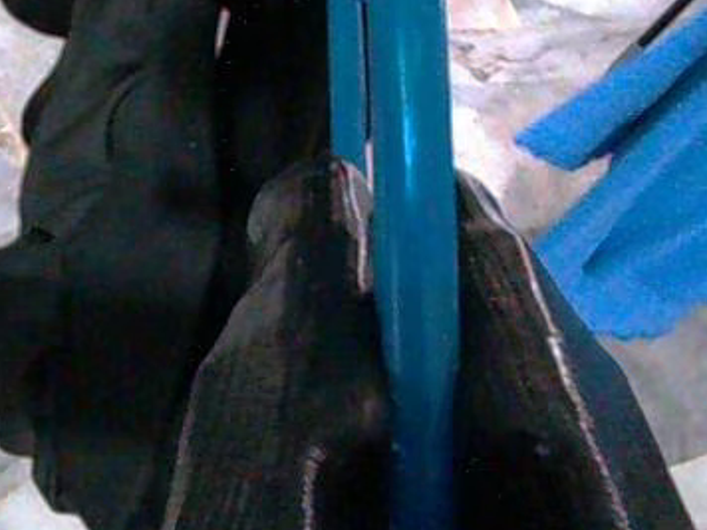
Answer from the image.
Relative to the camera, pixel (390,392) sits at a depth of 63 millimetres.
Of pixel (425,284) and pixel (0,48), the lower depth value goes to pixel (425,284).
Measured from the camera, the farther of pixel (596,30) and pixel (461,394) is pixel (596,30).
